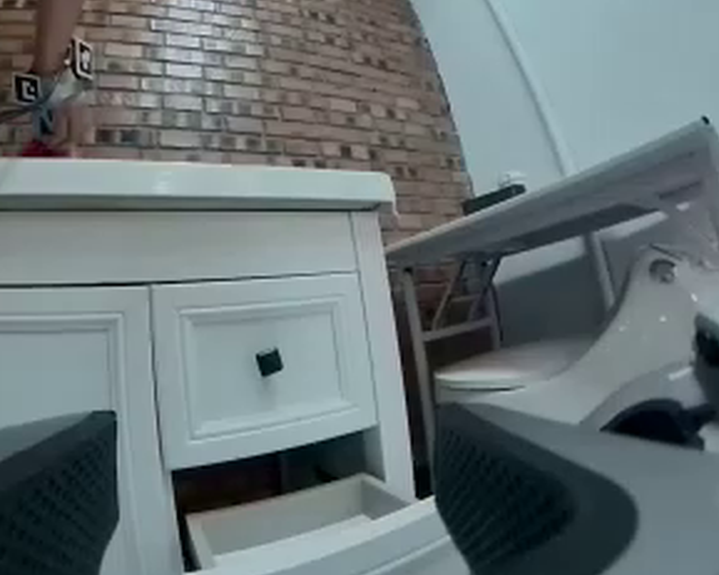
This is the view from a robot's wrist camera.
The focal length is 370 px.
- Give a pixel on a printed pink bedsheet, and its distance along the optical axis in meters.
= no printed pink bedsheet visible
- Report the point-to-point distance between the spot at (x=468, y=419) and the brick wall @ (x=237, y=48). [meters] Digits only.
= 1.190
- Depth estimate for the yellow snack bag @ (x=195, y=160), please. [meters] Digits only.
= no yellow snack bag in view
